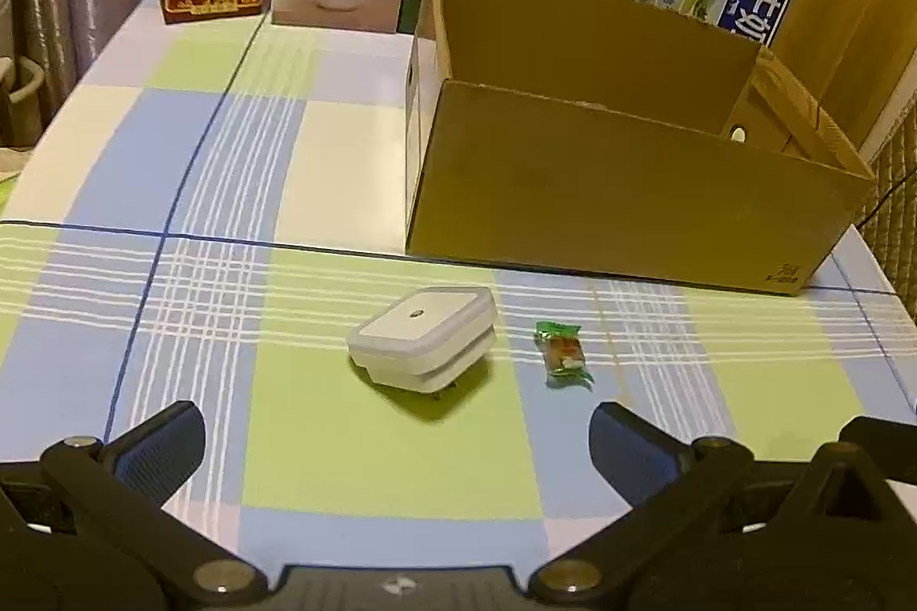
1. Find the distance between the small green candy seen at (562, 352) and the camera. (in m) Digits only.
0.336
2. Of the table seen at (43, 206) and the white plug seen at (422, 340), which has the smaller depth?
white plug
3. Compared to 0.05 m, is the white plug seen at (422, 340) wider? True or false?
True
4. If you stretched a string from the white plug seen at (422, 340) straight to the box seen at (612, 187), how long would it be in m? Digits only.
0.158
